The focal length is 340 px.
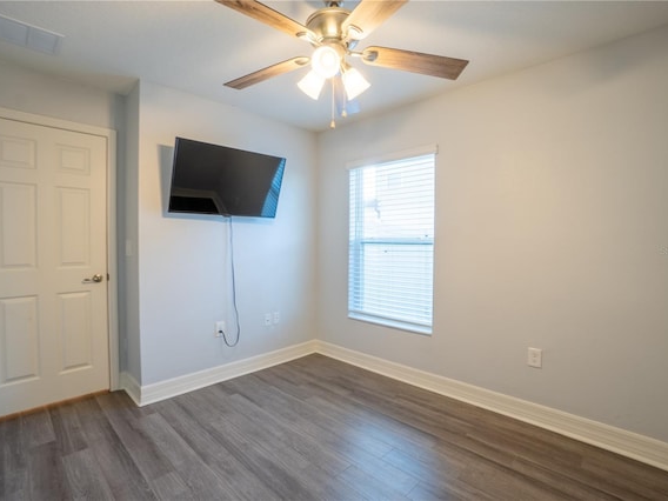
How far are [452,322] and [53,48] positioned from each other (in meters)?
3.31

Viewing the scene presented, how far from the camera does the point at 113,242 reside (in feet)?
8.92

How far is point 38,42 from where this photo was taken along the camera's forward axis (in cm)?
200

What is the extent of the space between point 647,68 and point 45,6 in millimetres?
3256

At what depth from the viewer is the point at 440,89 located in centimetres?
268

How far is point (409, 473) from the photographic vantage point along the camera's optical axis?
6.01 feet

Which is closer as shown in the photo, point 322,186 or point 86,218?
point 86,218

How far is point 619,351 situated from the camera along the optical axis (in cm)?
207

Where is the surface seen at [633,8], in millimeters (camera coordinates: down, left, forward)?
(-1224, -1513, 1764)

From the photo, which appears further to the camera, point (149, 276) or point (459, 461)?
point (149, 276)

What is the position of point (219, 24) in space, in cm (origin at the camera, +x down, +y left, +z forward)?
(-123, 63, 184)

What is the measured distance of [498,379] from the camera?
2519 mm

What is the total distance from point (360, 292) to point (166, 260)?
1816 mm

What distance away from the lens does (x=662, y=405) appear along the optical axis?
1.95 meters

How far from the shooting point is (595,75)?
2119 millimetres

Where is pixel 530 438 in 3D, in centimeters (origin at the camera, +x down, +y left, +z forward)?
(118, -123, 217)

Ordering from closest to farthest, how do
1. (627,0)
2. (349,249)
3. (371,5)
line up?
1. (371,5)
2. (627,0)
3. (349,249)

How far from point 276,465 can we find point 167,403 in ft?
3.79

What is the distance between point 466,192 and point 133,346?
2.88m

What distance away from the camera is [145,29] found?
190 cm

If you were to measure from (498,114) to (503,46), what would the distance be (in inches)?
19.4

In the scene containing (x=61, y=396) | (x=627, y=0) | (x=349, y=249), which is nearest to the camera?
(x=627, y=0)

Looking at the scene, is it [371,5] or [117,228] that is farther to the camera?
[117,228]
